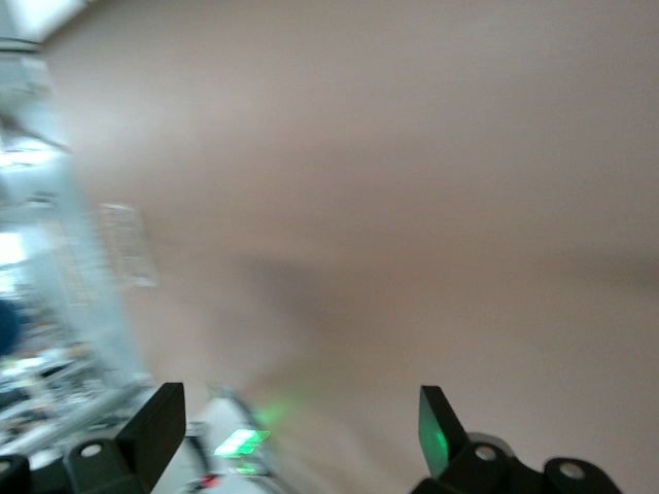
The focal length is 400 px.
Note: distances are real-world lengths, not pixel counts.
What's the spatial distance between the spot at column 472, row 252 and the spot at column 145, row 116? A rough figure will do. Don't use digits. seven hundred twenty-three millimetres
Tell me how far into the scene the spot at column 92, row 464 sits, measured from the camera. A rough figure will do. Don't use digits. ninety-nine millimetres
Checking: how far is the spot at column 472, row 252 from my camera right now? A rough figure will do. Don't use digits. four hundred thirty-nine millimetres
